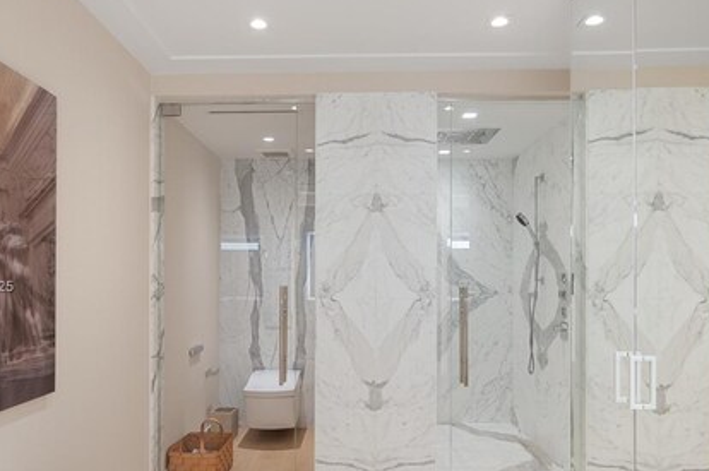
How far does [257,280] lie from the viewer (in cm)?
323

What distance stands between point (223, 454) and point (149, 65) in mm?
2468

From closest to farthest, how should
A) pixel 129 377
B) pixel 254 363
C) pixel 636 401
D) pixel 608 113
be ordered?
1. pixel 636 401
2. pixel 608 113
3. pixel 129 377
4. pixel 254 363

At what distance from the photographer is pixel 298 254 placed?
322 centimetres

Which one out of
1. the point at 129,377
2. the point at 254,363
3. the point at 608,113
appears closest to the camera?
the point at 608,113

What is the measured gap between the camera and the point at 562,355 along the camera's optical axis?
326cm

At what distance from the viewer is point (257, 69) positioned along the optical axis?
322 cm

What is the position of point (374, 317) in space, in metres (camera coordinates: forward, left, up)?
(3.11, -0.12, -0.52)

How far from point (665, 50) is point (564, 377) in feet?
7.23

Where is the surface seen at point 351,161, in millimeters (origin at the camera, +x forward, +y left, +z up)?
(3214, 20, 446)

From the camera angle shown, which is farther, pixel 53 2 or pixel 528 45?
pixel 528 45

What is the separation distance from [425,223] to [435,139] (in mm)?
529

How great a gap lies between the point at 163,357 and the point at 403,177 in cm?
190

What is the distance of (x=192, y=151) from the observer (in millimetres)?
3346

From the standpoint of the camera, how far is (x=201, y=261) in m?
3.25

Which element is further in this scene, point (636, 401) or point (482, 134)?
point (482, 134)

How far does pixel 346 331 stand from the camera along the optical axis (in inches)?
122

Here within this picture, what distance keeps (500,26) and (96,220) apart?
2.24 metres

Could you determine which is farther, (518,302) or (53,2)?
(518,302)

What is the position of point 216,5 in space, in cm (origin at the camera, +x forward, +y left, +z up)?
(252, 66, 108)

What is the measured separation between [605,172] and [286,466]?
2485 mm

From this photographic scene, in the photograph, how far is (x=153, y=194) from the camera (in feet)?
10.5

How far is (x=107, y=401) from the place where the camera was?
2432 millimetres
